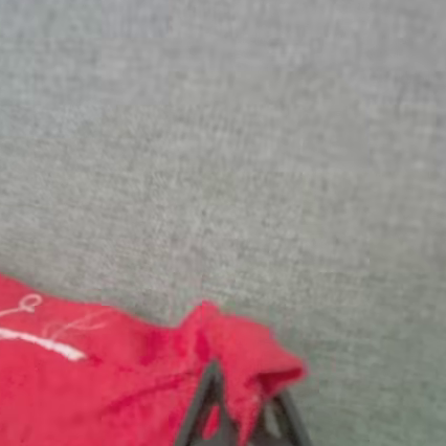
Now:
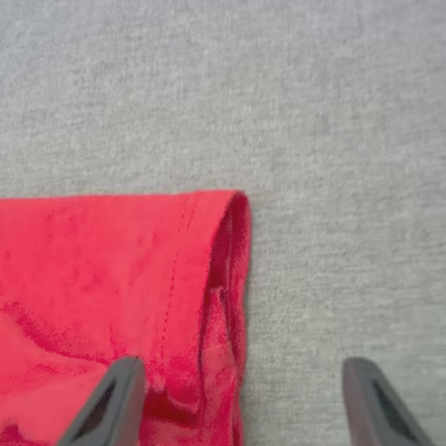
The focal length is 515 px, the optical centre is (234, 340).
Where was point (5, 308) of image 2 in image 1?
out of view
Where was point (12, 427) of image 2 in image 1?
out of view
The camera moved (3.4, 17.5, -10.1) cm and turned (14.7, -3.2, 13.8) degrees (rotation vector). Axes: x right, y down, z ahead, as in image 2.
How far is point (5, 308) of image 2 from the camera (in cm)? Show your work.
Same point in image 1: out of view, so can't triangulate
Estimated depth ≈ 17.3 cm
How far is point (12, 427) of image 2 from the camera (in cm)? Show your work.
Same point in image 1: out of view, so can't triangulate
Estimated depth ≈ 16.4 cm
